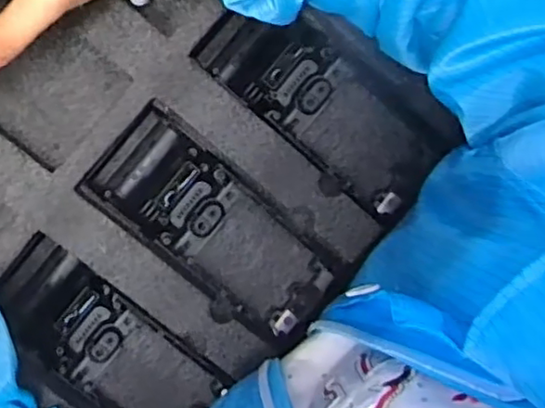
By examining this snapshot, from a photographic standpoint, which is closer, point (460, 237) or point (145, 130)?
point (460, 237)

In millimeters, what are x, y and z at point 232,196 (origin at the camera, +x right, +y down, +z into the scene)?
(-28, -6, 458)

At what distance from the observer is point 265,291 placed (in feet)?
1.555

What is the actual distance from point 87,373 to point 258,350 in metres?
0.123

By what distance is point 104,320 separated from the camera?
45.7cm

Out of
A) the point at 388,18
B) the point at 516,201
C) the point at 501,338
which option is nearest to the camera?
the point at 501,338

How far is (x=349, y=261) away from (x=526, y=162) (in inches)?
7.20

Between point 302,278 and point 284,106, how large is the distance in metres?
0.126

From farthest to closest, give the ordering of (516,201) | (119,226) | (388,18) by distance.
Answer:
1. (119,226)
2. (388,18)
3. (516,201)

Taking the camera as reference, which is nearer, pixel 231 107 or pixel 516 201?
pixel 516 201

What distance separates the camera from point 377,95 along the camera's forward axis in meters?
0.472

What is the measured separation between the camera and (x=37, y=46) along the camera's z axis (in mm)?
419

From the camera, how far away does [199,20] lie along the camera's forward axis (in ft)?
1.379

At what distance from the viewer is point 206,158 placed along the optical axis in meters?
0.466

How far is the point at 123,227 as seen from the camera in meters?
0.446

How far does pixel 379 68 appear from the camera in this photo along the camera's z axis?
456 mm

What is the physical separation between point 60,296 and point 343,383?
0.252 m

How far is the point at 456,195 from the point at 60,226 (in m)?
0.250

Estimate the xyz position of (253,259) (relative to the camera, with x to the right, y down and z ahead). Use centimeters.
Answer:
(-1.4, 4.0, 46.9)

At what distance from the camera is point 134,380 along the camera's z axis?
469 millimetres

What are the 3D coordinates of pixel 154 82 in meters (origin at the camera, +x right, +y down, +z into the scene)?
(-0.077, -0.079, 0.418)

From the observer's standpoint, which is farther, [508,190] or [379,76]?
[379,76]

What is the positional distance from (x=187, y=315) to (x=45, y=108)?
17.1 cm
